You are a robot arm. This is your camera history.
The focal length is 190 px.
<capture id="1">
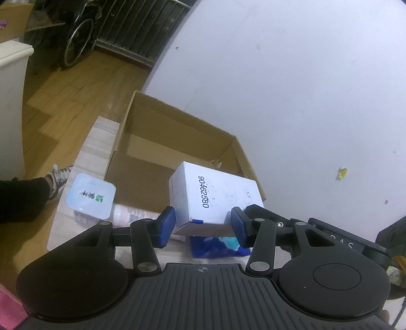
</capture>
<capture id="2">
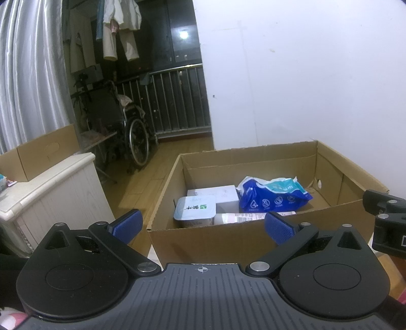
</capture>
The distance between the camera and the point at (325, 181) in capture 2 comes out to 32.2 cm.
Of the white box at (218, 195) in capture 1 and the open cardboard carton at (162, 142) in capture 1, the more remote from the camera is the open cardboard carton.
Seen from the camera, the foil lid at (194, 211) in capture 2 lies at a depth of 27.4 cm.
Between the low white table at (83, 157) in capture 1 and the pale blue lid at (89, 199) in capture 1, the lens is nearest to the pale blue lid.
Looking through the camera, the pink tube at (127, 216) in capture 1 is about 25.4 cm away.
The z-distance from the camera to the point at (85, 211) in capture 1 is 19.4 cm.
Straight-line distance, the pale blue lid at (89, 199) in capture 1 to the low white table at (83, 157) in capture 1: 14.1 cm.
